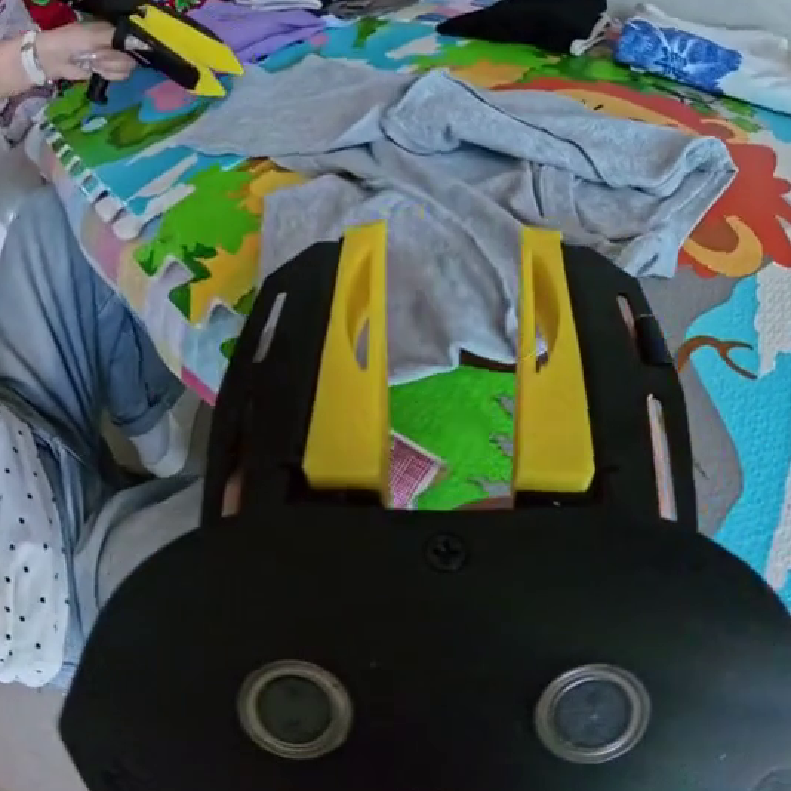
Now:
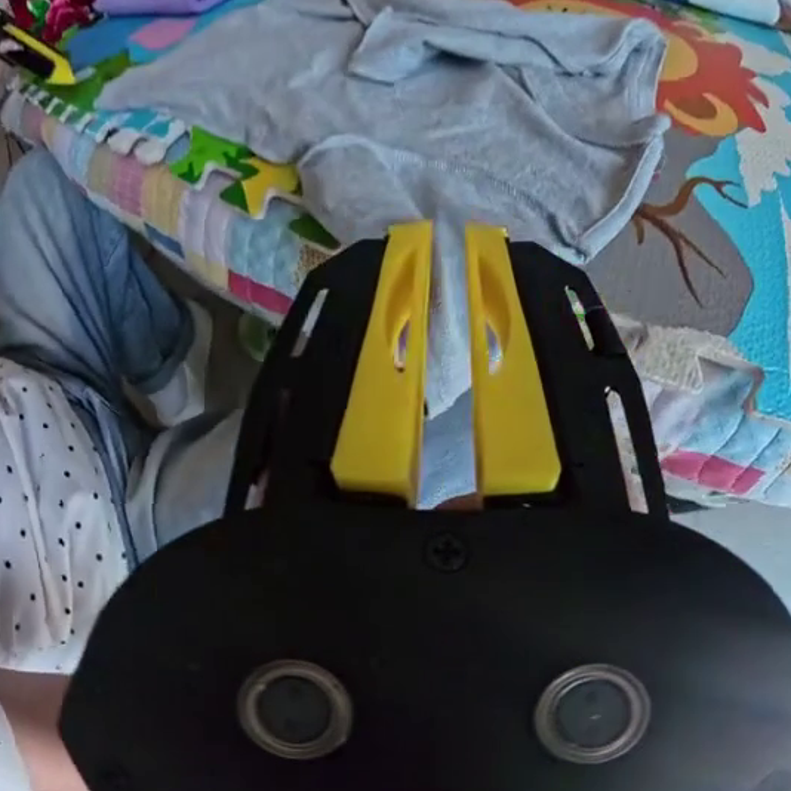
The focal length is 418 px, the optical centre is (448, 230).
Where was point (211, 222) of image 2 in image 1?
[169, 314]
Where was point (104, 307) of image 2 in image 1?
[91, 351]
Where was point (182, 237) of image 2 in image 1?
[147, 321]
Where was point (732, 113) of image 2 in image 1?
[757, 242]
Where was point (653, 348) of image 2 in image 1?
hidden
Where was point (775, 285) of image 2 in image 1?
[767, 483]
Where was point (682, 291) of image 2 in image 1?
hidden
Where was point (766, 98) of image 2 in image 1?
out of view
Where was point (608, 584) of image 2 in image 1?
on the gripper
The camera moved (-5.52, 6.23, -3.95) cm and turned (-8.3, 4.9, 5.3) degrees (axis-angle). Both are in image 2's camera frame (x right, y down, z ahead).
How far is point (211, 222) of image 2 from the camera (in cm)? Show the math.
Match in image 1: (169, 314)
Lens distortion: too large to triangulate
Depth ≈ 34.9 cm
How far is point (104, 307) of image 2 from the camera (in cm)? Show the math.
Match in image 1: (91, 351)
Lens distortion: too large to triangulate
Depth ≈ 53.1 cm
